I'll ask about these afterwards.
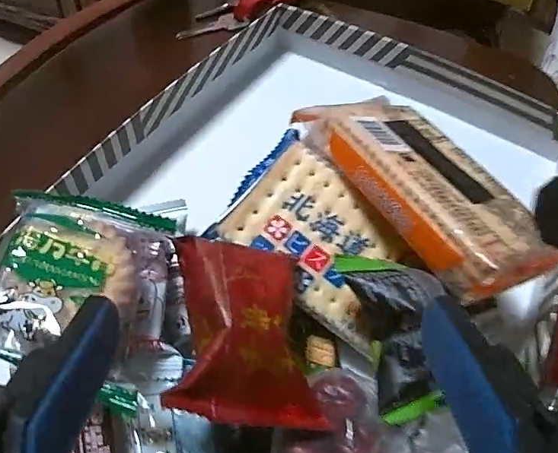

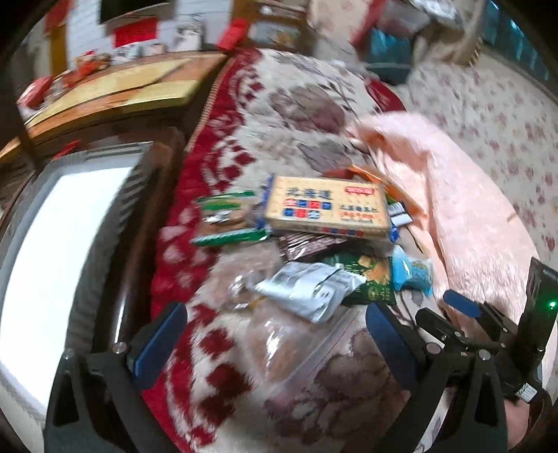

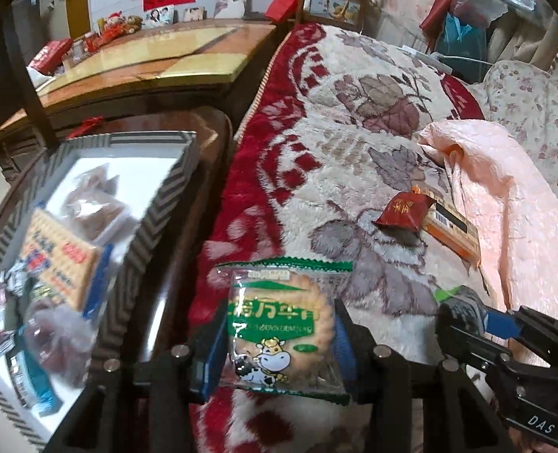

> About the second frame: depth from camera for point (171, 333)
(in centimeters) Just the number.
8.6
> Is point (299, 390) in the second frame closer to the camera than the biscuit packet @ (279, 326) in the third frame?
no
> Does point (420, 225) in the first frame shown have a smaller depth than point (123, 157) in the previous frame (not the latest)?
yes
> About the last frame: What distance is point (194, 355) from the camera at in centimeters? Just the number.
7.2
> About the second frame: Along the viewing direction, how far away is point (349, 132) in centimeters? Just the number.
41.4
